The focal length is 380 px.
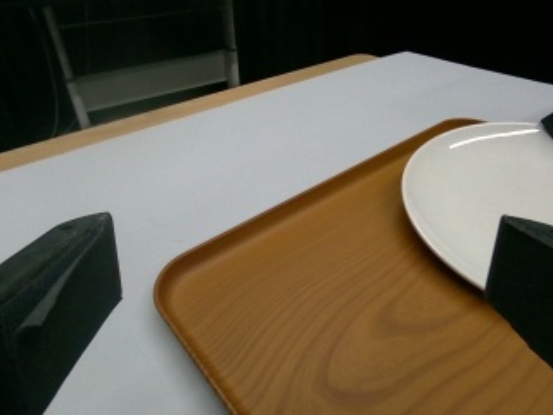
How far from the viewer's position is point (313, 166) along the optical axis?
1.192 ft

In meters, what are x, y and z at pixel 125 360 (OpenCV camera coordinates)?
(-0.082, 0.083, 0.201)

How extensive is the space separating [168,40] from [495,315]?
1.763m

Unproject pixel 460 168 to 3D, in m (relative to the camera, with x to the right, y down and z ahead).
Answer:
(0.155, -0.033, 0.321)

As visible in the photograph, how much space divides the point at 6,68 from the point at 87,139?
50.46 inches

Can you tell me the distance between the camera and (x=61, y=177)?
0.356 m

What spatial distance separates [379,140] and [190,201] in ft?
0.698

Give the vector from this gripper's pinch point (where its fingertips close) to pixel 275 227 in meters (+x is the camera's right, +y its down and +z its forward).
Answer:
(-0.007, 0.008, 0.172)

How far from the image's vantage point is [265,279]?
243 millimetres

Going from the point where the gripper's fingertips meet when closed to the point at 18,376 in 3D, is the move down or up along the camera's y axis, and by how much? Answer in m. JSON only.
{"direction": "down", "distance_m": 0.018}

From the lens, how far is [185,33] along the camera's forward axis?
1.684m

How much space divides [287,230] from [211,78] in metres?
1.726

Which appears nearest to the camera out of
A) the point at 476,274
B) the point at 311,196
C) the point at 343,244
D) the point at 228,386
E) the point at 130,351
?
the point at 228,386

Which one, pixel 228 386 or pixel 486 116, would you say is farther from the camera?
pixel 486 116

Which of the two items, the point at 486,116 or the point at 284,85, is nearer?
the point at 486,116

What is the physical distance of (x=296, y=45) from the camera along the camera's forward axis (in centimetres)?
163.7

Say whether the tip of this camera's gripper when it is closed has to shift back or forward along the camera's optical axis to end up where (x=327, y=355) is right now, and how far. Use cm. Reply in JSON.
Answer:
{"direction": "forward", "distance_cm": 8.5}

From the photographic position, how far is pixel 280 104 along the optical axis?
1.617 ft

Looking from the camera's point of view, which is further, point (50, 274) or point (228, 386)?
point (228, 386)

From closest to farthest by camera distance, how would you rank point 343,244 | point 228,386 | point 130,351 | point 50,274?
point 50,274
point 228,386
point 130,351
point 343,244

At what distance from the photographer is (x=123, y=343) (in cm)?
20.9

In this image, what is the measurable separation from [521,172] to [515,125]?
4.6 centimetres

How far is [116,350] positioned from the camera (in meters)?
0.206

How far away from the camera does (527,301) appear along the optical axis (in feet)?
0.260

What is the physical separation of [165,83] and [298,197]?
5.359 ft

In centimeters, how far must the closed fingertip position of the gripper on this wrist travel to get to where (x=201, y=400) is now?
12.0

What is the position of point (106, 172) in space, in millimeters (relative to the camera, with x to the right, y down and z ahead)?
(-167, -35, 362)
